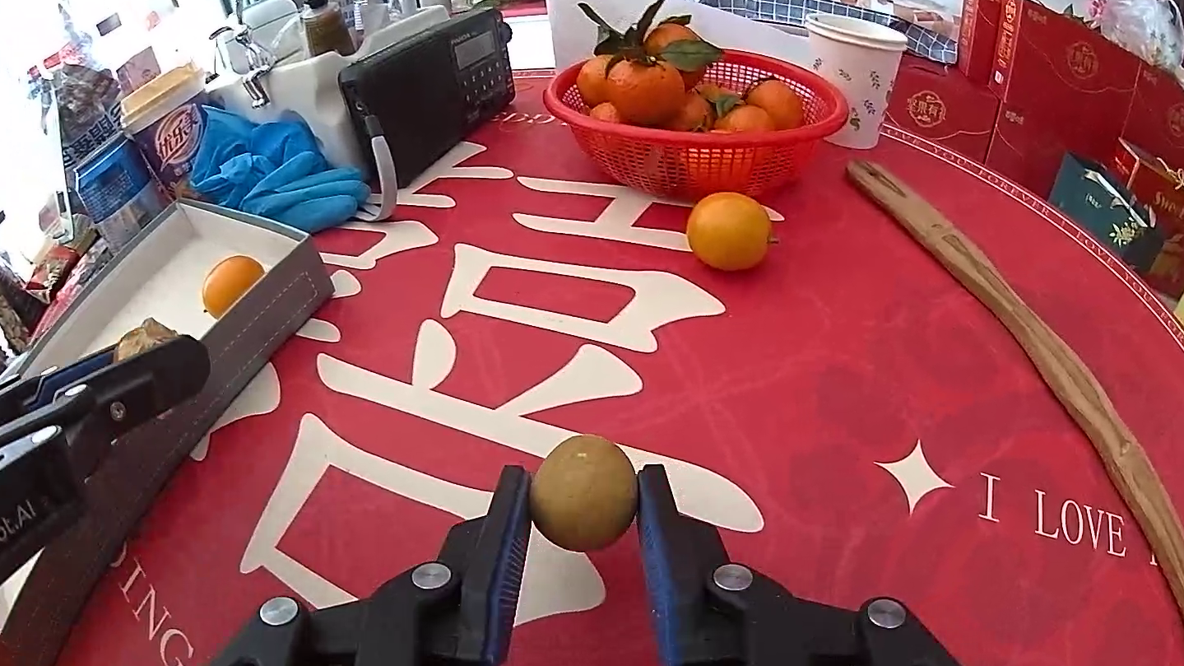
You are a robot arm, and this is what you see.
If every pixel's x is replaced by image width minus x, does the small round tan fruit seen at <583, 510> then sit to the left or right of the paper cup seen at <859, 65>? Right
Should a rope on the paper cup seen at <859, 65> be pulled rightwards to centre it in the frame? No
If your eyes travel down the frame, which of the loose orange seen at <730, 232> or the black radio seen at <432, 88> is the final one they meet? The loose orange
Were the black radio seen at <432, 88> and the loose orange seen at <730, 232> swapped, would the camera then see the loose orange seen at <730, 232> to the left or right of the black radio seen at <432, 88>? Left
If a lamp at the camera lit two equally pale objects, which would get more light, the small round tan fruit seen at <583, 510> or the loose orange seen at <730, 232>? The small round tan fruit
If the black radio seen at <432, 88> tows the loose orange seen at <730, 232> behind it, which way is the pair heading in the image, right or left? Left
